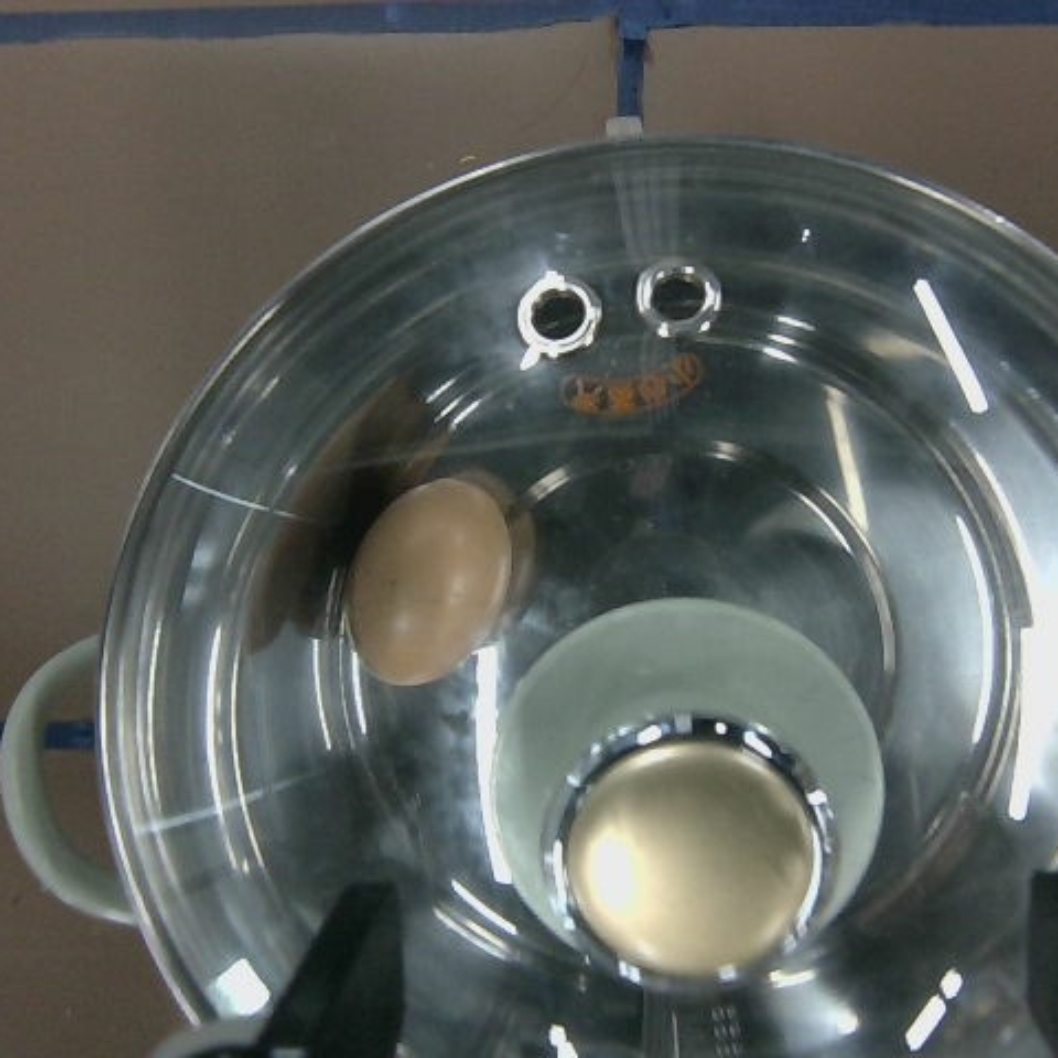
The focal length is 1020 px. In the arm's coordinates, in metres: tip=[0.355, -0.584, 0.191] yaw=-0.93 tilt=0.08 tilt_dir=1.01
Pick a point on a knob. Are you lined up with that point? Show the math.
Knob: at (695, 856)
Going straight down, the gripper lands at: (708, 905)
Error right in the picture: about -0.002 m
Error up in the picture: about 0.012 m
Picture right, in the arm's axes = (cos(yaw), sin(yaw)) = (cos(-0.93), sin(-0.93)) = (0.598, -0.802)
Picture up, in the arm's axes = (-sin(yaw), cos(yaw)) = (0.802, 0.598)
Move = error right * picture right + error up * picture up = -0.002 * (0.598, -0.802) + 0.012 * (0.802, 0.598) = (0.008, 0.009) m
New position = tip + move = (0.355, -0.584) + (0.008, 0.009) = (0.363, -0.575) m
Length of the move = sqrt(0.008^2 + 0.009^2) = 0.012 m
Lined up (within 0.02 m)? 0.012 < 0.02, so yes
